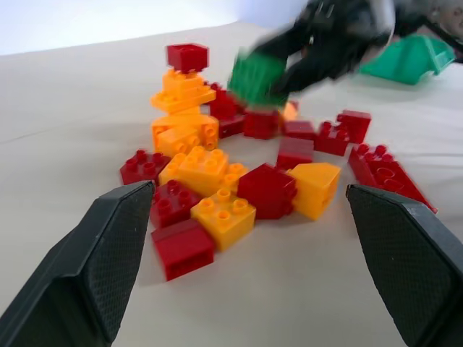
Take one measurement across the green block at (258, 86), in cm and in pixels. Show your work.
Actual span ≈ 4.1 cm
Edge pixels: (253, 105), (267, 56)
Apparent span = √((267 - 253)² + (105 - 56)²) = 51 px
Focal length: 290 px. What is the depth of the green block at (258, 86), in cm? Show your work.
Distance from the camera = focal length · actual span / apparent span = 290 · 4.1 / 51 = 23.3 cm
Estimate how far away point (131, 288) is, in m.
0.08
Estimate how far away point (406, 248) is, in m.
0.07
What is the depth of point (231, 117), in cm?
31.4
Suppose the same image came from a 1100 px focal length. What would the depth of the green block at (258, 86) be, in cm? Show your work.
Distance from the camera = focal length · actual span / apparent span = 1100 · 4.1 / 51 = 88.4 cm
